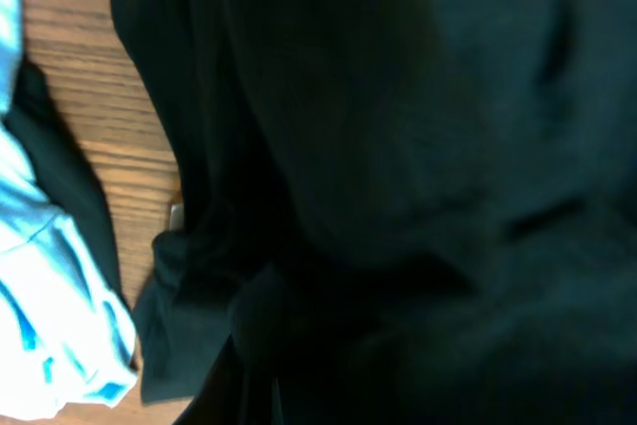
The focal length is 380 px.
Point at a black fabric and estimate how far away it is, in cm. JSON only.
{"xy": [66, 177], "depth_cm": 17.0}
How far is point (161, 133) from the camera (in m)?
0.159
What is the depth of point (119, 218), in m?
0.190
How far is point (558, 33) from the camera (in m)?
0.118
